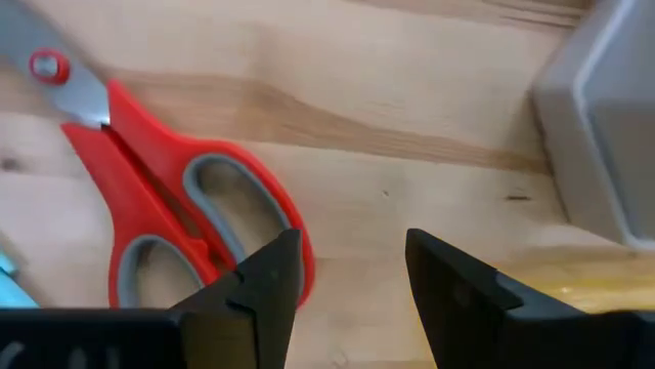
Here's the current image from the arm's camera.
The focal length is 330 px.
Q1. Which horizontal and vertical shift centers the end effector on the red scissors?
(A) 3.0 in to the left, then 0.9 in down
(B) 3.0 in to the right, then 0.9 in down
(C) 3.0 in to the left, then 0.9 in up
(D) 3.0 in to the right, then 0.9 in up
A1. C

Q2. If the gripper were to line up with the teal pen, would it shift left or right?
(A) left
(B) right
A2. A

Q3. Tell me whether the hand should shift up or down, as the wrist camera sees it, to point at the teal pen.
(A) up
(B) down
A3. B

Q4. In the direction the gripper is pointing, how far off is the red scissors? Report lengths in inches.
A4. 0.6 in

